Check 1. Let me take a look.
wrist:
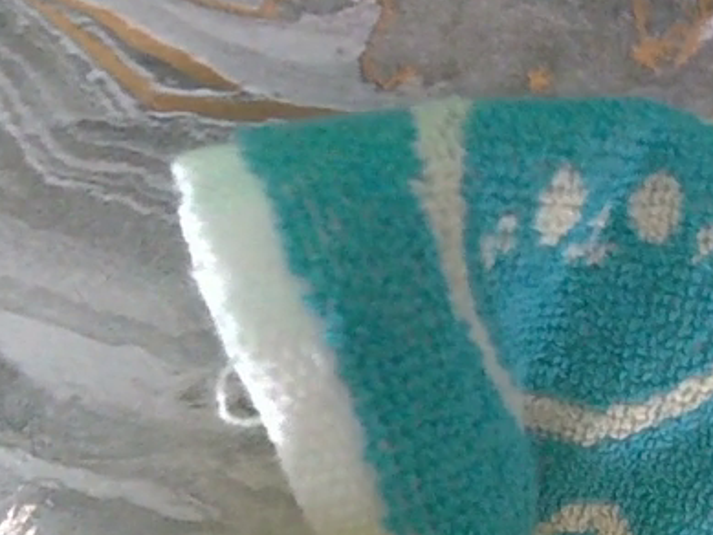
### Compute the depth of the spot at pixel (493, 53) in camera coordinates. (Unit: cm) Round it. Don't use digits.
eight centimetres

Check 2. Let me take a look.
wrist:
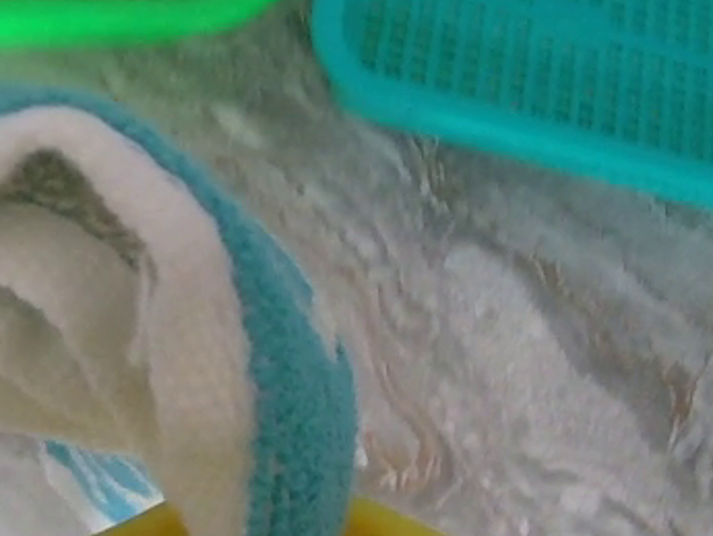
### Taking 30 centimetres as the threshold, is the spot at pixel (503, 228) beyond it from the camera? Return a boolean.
true

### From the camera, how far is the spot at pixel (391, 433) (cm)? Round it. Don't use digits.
forty-three centimetres

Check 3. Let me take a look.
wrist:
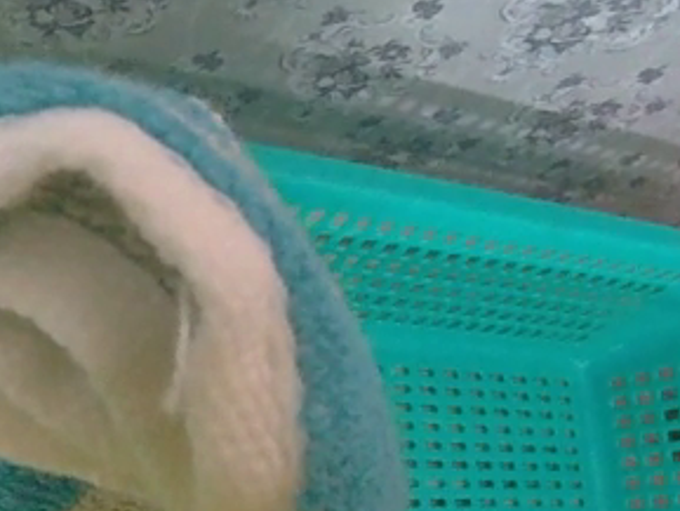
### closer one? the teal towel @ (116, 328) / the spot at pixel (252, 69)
the teal towel @ (116, 328)

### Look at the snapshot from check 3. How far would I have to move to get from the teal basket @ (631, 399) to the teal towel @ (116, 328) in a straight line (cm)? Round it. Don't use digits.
forty-seven centimetres

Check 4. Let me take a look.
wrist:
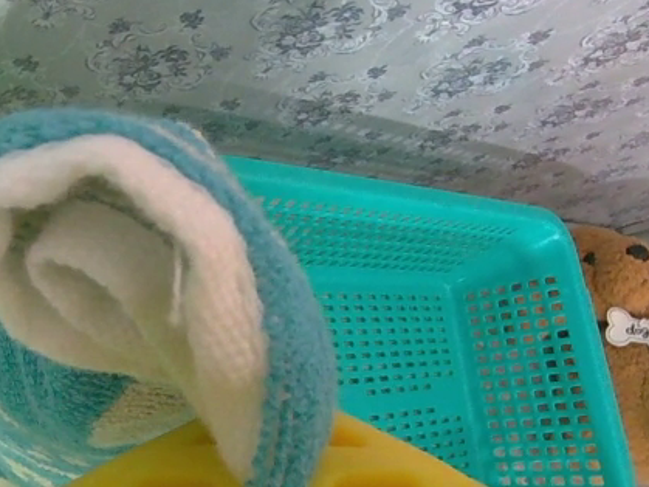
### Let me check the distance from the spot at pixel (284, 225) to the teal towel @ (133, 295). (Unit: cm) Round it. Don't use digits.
thirty-one centimetres

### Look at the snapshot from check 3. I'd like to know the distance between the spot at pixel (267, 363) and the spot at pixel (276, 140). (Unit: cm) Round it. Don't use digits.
thirty-seven centimetres

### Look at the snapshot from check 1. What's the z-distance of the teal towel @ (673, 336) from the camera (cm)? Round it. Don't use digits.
eight centimetres

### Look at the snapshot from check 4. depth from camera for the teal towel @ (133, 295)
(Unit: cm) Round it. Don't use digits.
seven centimetres

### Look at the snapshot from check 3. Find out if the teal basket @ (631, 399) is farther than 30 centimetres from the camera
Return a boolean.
true

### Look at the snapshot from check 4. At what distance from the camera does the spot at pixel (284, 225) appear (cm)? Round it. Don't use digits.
thirty-eight centimetres

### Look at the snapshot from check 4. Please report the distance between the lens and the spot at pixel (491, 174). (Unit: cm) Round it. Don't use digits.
fifty-five centimetres

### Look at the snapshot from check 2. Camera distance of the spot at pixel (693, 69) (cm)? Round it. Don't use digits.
fifty-three centimetres

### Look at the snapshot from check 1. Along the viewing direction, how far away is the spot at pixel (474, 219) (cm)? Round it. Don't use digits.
seven centimetres

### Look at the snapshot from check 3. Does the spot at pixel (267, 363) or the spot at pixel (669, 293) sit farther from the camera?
the spot at pixel (669, 293)

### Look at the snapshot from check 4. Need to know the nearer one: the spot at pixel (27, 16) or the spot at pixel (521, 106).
the spot at pixel (27, 16)

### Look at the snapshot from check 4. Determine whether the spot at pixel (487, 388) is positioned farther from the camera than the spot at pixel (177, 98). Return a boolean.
true

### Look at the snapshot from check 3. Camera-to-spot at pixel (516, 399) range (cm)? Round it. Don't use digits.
forty-nine centimetres

